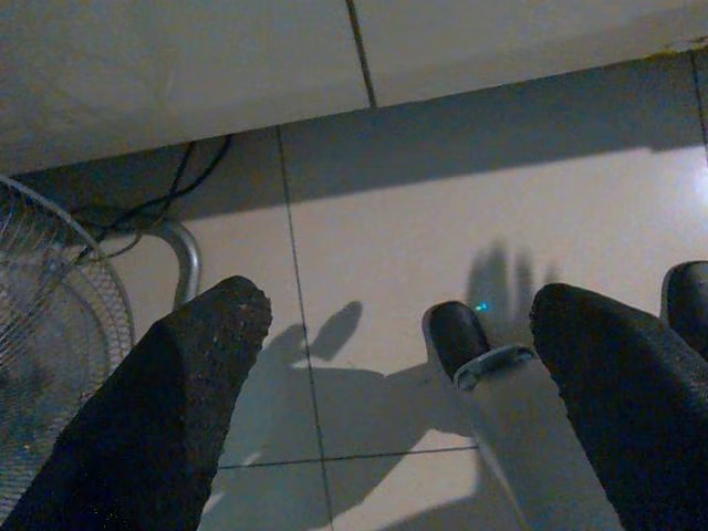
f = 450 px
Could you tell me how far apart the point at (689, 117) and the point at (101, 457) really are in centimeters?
roughly 72.2cm
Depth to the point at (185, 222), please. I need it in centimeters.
roughly 65.6cm
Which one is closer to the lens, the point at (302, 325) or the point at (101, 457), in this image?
the point at (101, 457)
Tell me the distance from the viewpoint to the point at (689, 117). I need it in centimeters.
roughly 56.7cm
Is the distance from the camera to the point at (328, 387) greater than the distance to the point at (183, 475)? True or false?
true
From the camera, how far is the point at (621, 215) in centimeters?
roughly 57.9cm
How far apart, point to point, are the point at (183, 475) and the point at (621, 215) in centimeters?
roughly 64.2cm
